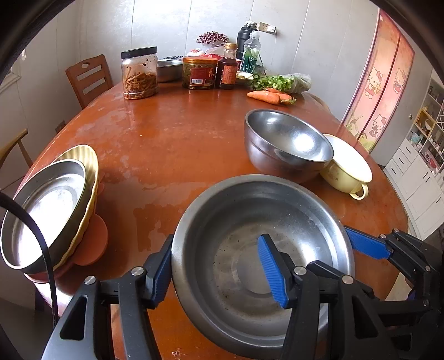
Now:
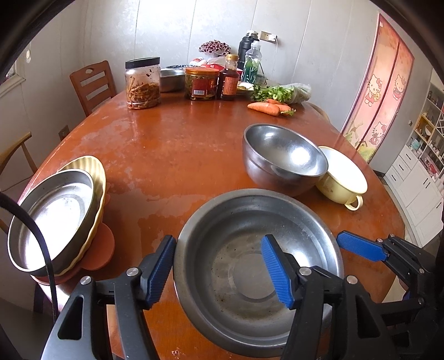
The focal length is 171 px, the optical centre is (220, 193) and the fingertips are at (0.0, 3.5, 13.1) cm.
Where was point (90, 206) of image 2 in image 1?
[81, 195]
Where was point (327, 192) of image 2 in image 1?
[331, 180]
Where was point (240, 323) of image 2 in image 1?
[245, 321]
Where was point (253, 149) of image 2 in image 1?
[256, 133]
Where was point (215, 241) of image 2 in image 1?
[216, 232]
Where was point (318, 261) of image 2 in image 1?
[326, 251]
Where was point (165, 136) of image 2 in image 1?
[163, 124]
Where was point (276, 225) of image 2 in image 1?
[281, 213]
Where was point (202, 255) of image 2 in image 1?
[203, 248]
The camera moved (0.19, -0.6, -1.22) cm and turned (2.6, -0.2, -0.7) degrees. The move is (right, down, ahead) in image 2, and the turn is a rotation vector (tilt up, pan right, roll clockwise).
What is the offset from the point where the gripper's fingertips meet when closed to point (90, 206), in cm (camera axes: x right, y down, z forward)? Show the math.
Match in image 1: (81, 195)
Lens distortion: too large to triangulate
Estimated depth ≈ 11.5 cm
Right of the camera ≈ -11.2 cm
Down from the camera ≈ 1.1 cm
Offset = (right, down, depth) − fingertips = (-11.2, 1.1, 11.5) − (0.0, 3.5, 13.1) = (-11.2, -2.4, -1.6) cm
Between the fingers? no
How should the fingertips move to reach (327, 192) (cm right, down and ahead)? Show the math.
Match in image 1: (331, 180)
Lens distortion: too large to triangulate
Estimated depth ≈ 22.1 cm
Right of the camera ≈ 16.0 cm
Down from the camera ≈ -0.1 cm
Offset = (right, down, depth) − fingertips = (16.0, -0.1, 22.1) − (0.0, 3.5, 13.1) = (16.0, -3.6, 9.0) cm
Between the fingers? no
